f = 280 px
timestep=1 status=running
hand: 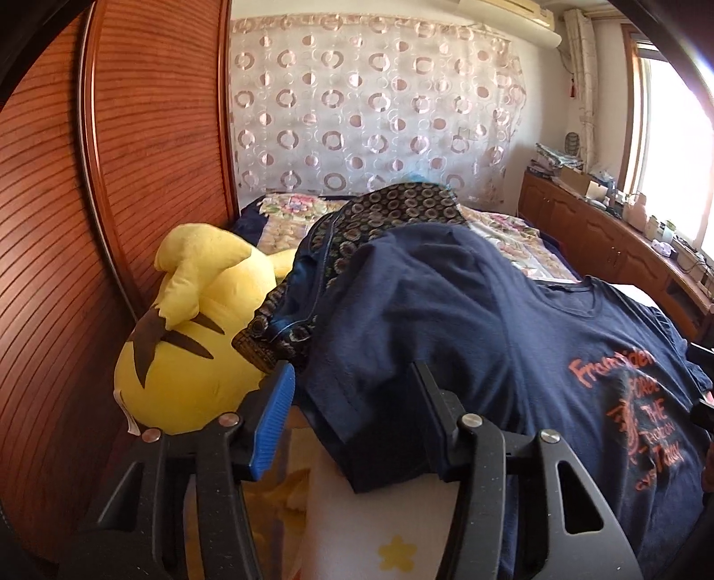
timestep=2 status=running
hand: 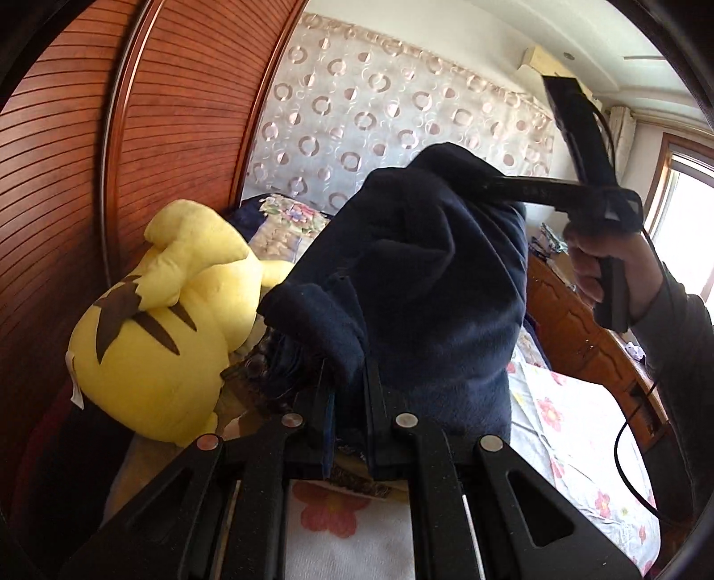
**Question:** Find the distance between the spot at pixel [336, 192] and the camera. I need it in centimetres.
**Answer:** The spot at pixel [336, 192] lies at roughly 185.2 cm from the camera.

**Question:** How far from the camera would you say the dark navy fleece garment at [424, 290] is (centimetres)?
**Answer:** Along the camera's viewing axis, the dark navy fleece garment at [424, 290] is 14.5 cm out.

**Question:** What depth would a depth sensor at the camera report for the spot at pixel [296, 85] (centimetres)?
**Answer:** The spot at pixel [296, 85] lies at roughly 143.4 cm from the camera.

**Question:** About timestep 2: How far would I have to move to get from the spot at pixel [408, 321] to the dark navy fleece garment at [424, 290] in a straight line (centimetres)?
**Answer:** The real-world distance between the spot at pixel [408, 321] and the dark navy fleece garment at [424, 290] is approximately 2.1 cm.

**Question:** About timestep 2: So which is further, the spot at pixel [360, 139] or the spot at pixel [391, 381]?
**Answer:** Of the spot at pixel [360, 139] and the spot at pixel [391, 381], the camera is farther from the spot at pixel [360, 139].

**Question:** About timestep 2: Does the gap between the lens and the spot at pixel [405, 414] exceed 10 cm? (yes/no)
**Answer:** no

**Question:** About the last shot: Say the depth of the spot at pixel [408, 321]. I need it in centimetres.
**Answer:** Measured from the camera, the spot at pixel [408, 321] is 13.6 cm away.

